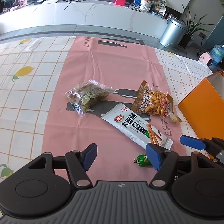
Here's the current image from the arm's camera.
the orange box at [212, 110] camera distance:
0.216 m
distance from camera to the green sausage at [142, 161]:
0.199 m
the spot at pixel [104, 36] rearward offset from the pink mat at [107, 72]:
0.873 m
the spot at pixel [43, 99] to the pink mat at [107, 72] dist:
0.166 m
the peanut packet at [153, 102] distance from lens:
0.267 m
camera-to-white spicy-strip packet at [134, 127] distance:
0.231 m
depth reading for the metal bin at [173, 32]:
1.211 m
